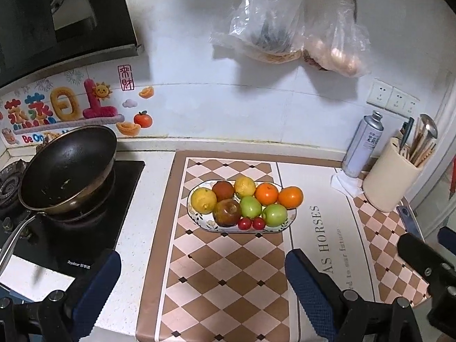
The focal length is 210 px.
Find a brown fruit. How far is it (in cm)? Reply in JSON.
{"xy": [226, 213], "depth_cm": 46.5}
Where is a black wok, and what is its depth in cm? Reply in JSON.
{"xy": [65, 173], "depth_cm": 55.6}
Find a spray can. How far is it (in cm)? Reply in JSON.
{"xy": [371, 128], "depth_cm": 47.5}
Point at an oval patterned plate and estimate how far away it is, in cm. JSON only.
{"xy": [204, 220], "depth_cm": 51.6}
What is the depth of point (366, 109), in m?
0.506
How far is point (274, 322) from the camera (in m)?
0.357
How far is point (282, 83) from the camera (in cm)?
50.9
